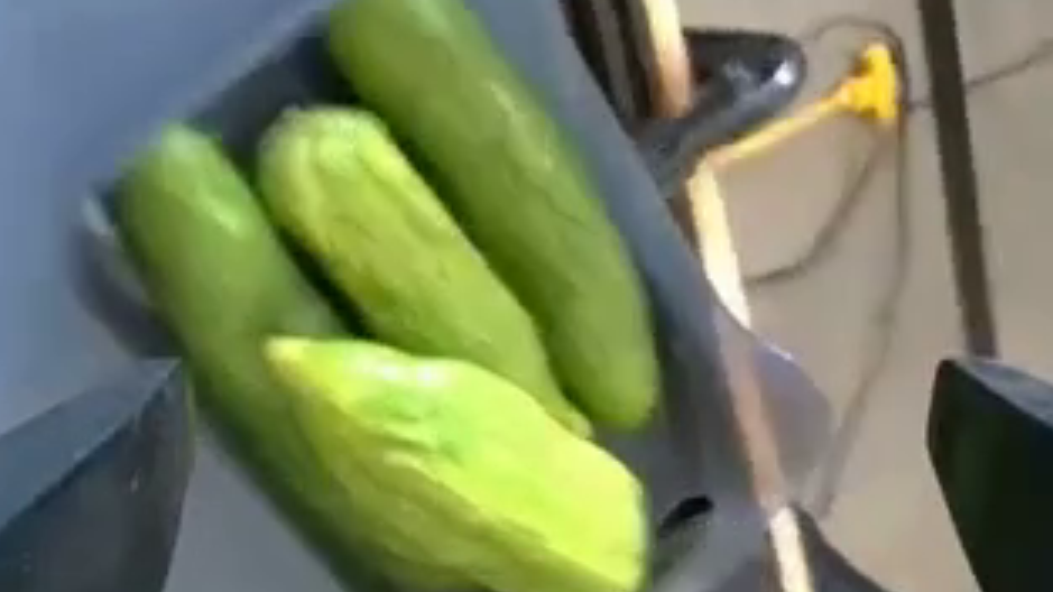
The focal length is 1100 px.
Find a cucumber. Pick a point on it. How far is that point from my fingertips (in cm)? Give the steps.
Where the fingertips would meet: at (597, 425), depth ≈ 10.9 cm
Cucumber: at (418, 58), depth ≈ 27.2 cm
Ahead = object depth - fingertip depth = 27.2 - 10.9 = 16.3 cm
Right of the fingertips ≈ -2.8 cm
Down from the fingertips ≈ -6.3 cm
Straight-line distance = √(ahead² + right² + down²) = √(16.3² + (-2.8)² + (-6.3)²) = 17.7 cm
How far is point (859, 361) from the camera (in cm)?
173.4
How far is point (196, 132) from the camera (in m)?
0.28
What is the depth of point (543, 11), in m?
0.28
